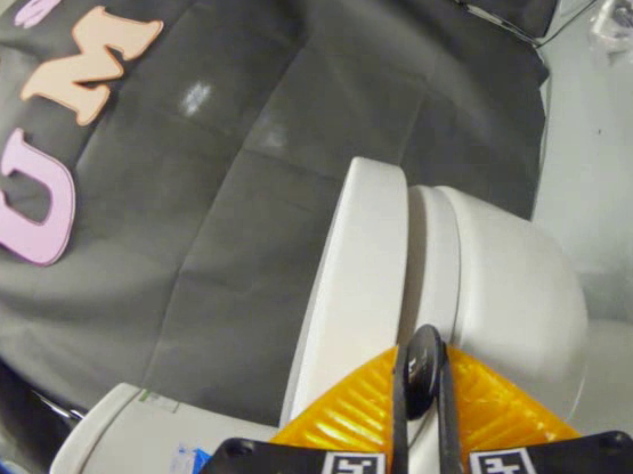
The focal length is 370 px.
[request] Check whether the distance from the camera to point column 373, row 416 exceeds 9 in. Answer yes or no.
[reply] No
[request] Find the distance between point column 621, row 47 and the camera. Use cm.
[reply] Around 47.4 cm
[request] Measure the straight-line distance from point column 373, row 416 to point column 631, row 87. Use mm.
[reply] Around 787 mm
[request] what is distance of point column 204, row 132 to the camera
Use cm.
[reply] Around 78.6 cm
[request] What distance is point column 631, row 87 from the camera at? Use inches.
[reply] Around 18.5 in
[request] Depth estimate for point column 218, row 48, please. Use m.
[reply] Around 0.795 m
